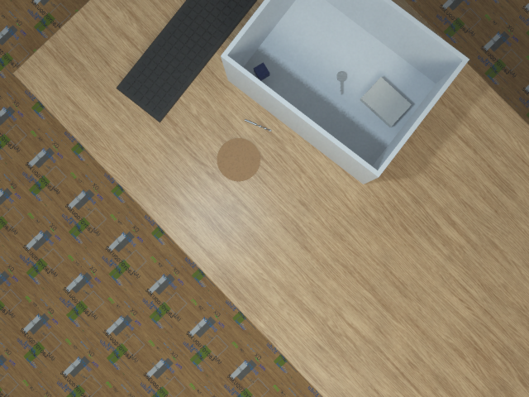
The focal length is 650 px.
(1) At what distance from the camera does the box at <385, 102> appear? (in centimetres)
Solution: In this image, the depth of the box at <385, 102> is roughly 150 cm.
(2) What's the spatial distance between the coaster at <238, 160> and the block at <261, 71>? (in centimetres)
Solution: The Euclidean distance from the coaster at <238, 160> to the block at <261, 71> measures 21 cm.
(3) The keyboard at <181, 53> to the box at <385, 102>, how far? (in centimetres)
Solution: Taking depth into account, the keyboard at <181, 53> and the box at <385, 102> are 49 cm apart.
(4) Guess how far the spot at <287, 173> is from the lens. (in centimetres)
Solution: Seen from the camera, the spot at <287, 173> lies at a depth of 152 cm.
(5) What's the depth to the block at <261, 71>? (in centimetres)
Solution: As far as I can tell, the block at <261, 71> is 150 cm from the camera.
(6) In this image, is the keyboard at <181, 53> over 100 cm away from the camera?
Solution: Yes
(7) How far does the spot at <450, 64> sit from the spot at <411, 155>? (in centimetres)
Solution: Measured point to point, the spot at <411, 155> and the spot at <450, 64> are 24 cm apart.
